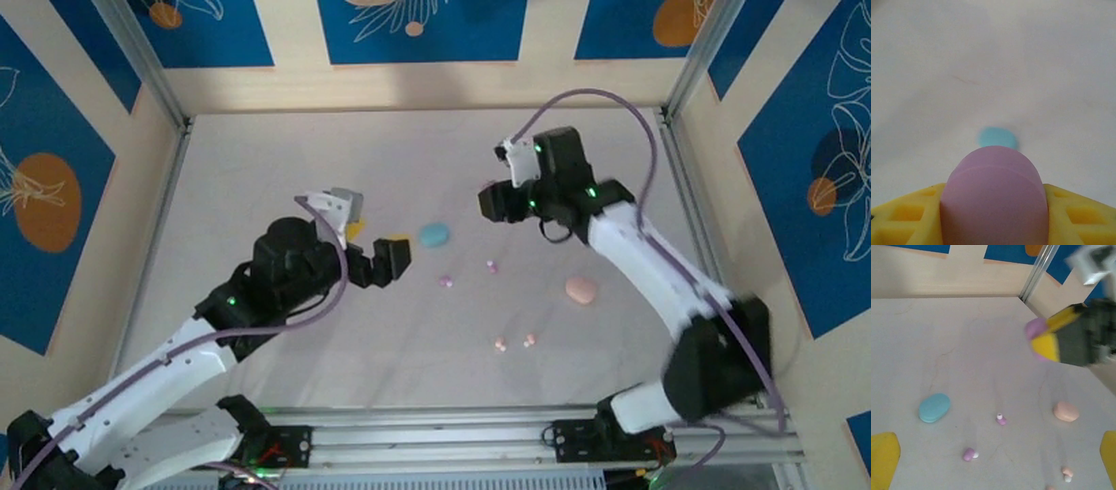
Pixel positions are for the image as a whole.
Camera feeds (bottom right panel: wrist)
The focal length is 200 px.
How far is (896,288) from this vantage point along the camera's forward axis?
55.3 cm

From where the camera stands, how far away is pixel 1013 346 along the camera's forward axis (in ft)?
1.981

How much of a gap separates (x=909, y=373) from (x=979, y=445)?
20.3cm

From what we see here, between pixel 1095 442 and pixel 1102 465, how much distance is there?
0.053m

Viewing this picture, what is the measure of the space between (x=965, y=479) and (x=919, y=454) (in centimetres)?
8.5

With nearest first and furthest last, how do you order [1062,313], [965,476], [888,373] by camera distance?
[1062,313] < [965,476] < [888,373]

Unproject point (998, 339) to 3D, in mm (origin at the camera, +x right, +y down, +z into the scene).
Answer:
(14, -85, 601)

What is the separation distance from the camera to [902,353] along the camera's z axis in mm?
440

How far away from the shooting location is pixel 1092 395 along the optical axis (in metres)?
0.586

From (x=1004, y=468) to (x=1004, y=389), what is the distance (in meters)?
0.178

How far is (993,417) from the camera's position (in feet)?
1.363

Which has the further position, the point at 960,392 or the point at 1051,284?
the point at 1051,284

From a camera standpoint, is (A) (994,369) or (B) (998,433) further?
(A) (994,369)

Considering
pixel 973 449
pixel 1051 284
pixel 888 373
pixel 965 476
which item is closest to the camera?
pixel 965 476

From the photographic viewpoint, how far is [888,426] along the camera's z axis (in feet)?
1.087

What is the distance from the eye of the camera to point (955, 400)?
41.1 centimetres

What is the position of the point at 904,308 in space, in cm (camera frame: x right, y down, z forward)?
(-23.8, -15.8, 53.9)

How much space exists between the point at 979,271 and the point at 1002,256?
98mm

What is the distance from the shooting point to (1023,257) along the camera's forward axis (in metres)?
0.733

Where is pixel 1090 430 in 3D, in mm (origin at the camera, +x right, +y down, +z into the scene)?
(240, 156, 489)

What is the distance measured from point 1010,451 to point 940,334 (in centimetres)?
32.8

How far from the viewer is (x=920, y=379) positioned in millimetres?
414
